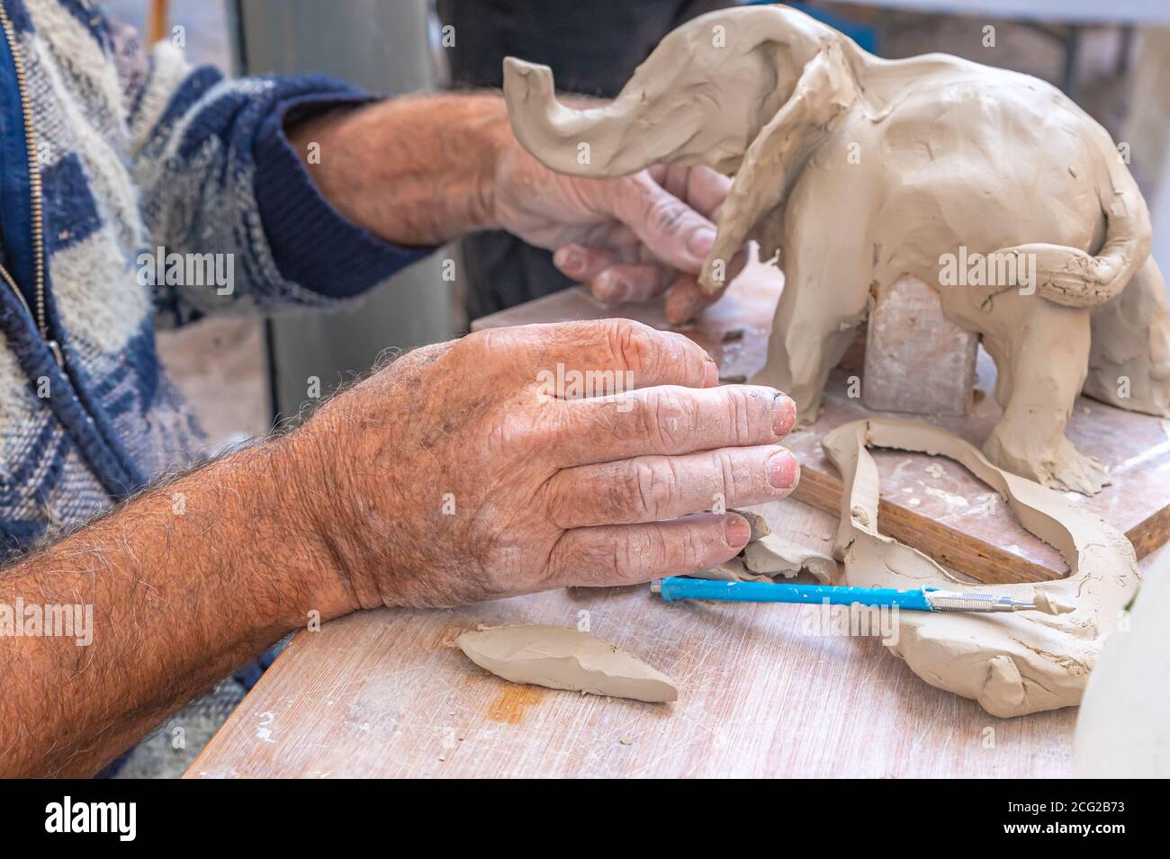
Prompt: The dark navy cuff at (311, 215) — depth (centimeters)?
Response: Estimated at 82.0cm.

Prompt: The blue sculpting tool at (833, 594) — depth (centimeters)?
Response: Estimated at 55.9cm.

Prompt: The clay scrap on table at (986, 640) — depth (centimeters)?
Response: Estimated at 53.5cm.

Prompt: The surface at (35, 217) — depth (centimeters)?
Response: Estimated at 66.9cm.

